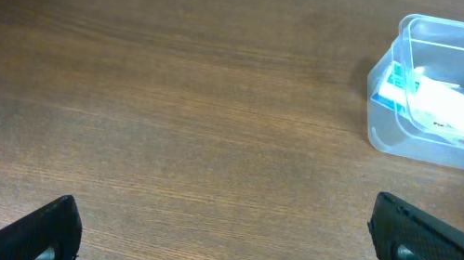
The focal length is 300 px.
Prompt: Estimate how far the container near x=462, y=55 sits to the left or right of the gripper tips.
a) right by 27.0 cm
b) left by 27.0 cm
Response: a

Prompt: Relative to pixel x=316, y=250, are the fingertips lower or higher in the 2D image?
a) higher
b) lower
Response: a

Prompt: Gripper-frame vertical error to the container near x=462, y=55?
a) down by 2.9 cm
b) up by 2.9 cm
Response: a

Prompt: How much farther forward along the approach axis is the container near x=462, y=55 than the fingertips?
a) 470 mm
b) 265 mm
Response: b

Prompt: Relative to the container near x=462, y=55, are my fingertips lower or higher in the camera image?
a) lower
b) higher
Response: a

